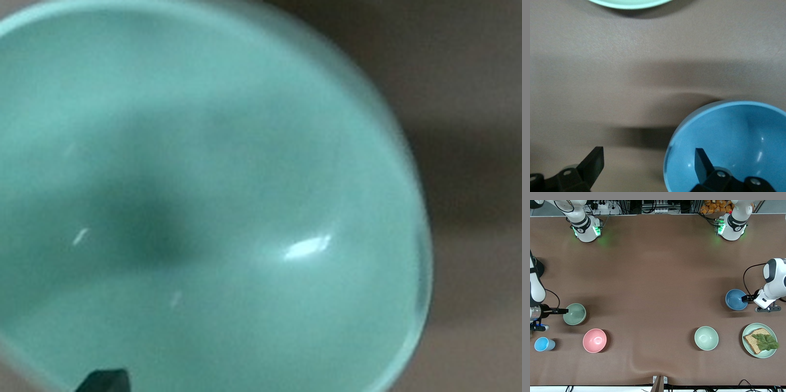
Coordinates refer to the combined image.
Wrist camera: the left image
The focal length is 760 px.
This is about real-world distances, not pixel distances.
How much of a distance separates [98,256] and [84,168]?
0.094ft

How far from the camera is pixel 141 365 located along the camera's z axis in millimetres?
249

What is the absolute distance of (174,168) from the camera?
243mm

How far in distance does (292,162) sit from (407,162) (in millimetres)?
39

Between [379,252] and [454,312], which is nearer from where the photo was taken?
[379,252]

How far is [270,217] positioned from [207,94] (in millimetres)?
44

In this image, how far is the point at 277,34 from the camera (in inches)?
7.66

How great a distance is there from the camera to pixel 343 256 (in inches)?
9.14

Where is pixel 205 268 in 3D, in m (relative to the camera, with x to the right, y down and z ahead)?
(-0.016, 0.022, 0.253)

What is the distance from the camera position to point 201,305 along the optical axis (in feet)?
0.827

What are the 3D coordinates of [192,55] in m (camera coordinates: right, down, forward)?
(-0.019, -0.040, 0.220)

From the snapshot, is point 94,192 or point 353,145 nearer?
point 353,145

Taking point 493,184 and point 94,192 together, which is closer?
point 493,184

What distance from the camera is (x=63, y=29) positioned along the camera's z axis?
0.208 metres

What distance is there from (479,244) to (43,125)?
0.440 feet

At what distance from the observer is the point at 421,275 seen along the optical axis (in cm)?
20.5

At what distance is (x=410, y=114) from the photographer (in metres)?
0.216
